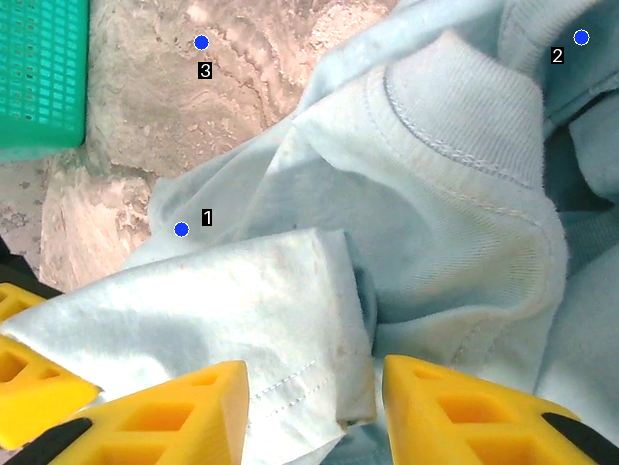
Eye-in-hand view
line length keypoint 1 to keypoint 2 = 9 inches
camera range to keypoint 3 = 11 inches
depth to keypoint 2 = 4 inches
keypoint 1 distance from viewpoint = 10 inches
